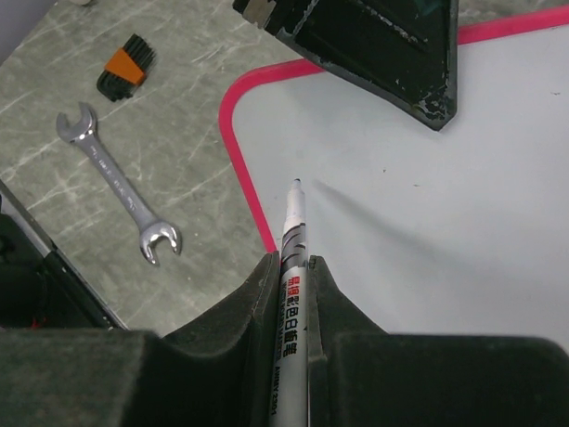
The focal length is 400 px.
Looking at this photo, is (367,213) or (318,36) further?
(367,213)

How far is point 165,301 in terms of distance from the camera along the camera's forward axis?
41.3 centimetres

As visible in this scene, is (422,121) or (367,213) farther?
(367,213)

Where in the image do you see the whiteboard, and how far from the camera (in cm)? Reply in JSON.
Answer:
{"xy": [512, 206], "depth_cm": 19.4}

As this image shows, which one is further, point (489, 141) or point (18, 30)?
point (18, 30)

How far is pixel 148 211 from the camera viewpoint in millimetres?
430

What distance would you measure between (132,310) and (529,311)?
359 mm

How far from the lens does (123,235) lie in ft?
1.437

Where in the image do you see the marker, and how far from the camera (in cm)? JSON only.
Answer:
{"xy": [293, 225], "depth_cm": 15.8}

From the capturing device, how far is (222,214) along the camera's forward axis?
16.25 inches

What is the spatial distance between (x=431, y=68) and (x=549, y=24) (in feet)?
0.149

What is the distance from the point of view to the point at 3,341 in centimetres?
3.6

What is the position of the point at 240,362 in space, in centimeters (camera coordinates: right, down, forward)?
(-0.7, 2.6, 7.1)

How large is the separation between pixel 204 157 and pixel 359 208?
261mm

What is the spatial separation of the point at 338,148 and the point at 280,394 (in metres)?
0.122

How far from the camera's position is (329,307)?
91mm

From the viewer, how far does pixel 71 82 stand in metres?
0.492

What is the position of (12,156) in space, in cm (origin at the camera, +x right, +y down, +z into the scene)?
(-32.2, -6.8, 49.6)

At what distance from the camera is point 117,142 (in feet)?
1.512
